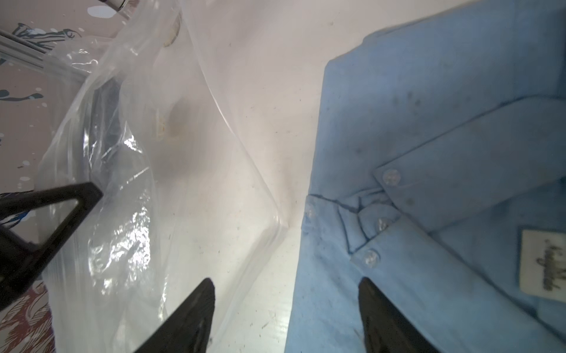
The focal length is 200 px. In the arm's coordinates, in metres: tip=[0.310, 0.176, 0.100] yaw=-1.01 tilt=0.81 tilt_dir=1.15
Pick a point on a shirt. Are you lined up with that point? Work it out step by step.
Shirt: pixel (439, 163)
Spot straight below the gripper: (330, 258)
Offset right in the image ≈ 0.076 m
Offset up in the image ≈ 0.065 m
Image right, in the arm's axes = (cos(yaw), sin(yaw)) = (cos(-1.01), sin(-1.01)) = (0.532, -0.847)
Image up, in the arm's axes = (-sin(yaw), cos(yaw)) = (0.847, 0.532)
Move = offset right × image right + offset up × image up = 0.076 × (0.532, -0.847) + 0.065 × (0.847, 0.532) = (0.095, -0.030) m
Goal = tip + move = (0.310, 0.176) + (0.095, -0.030) = (0.405, 0.146) m
Distance to move = √(0.095² + (-0.030)²) = 0.100 m
Lined up (within 0.02 m)? 0.100 ≥ 0.02, so no
